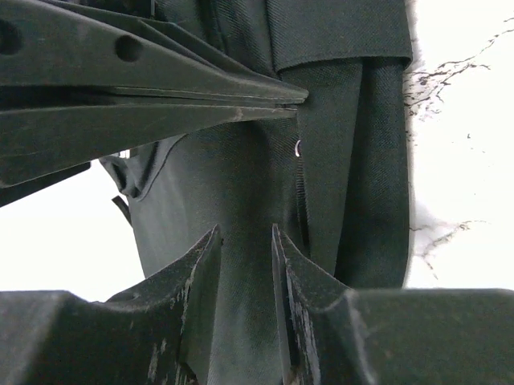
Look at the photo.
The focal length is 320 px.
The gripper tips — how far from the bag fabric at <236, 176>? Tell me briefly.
Measured from the fingertips, the bag fabric at <236, 176> is 3.7 cm away.

